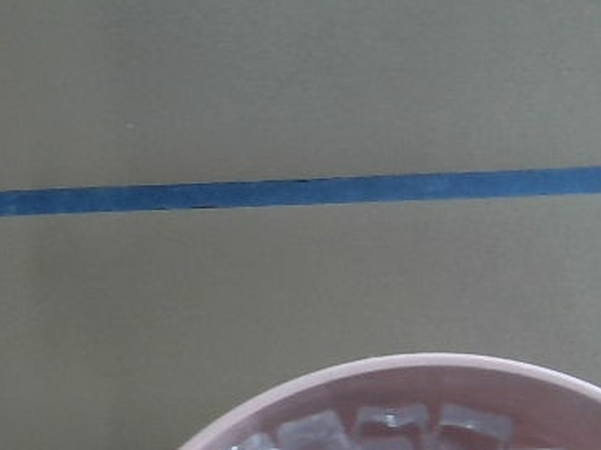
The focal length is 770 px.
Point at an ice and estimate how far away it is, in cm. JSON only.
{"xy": [388, 432], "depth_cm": 25.2}
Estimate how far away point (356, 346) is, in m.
0.299
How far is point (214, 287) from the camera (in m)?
0.304
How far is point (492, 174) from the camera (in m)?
0.296
